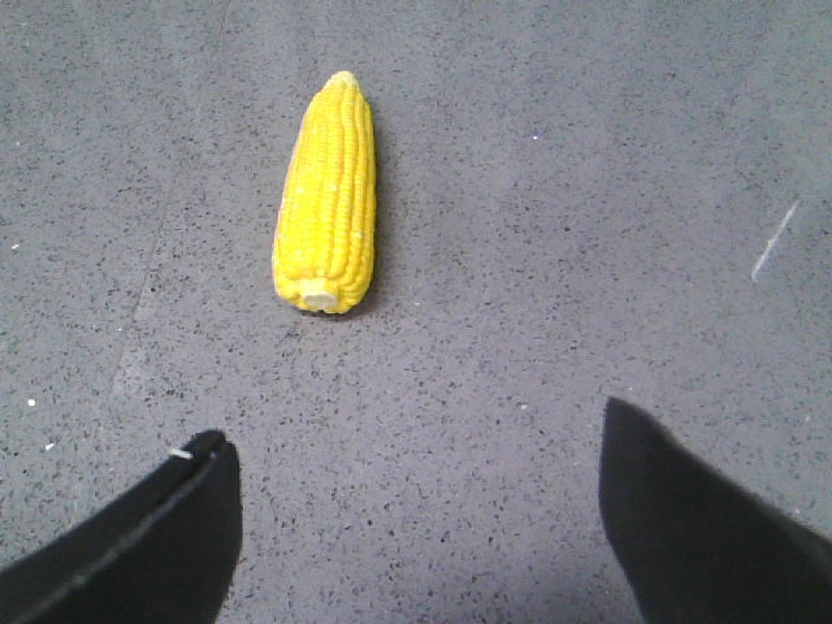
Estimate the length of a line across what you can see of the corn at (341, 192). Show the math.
Physical size ≈ 4.9 cm
Edge pixels: (283, 190), (376, 194)
Size in the image = sqrt((376 - 283)^2 + (194 - 190)^2) = 93 px
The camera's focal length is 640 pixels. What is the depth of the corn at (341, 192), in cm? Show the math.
Distance = focal length * physical size / size in the image = 640 * 4.9 / 93 = 33.7 cm
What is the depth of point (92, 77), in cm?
46.0
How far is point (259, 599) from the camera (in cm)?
25.7
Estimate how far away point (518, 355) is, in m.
0.324
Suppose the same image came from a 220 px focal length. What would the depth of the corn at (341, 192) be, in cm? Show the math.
Distance = focal length * physical size / size in the image = 220 * 4.9 / 93 = 11.6 cm
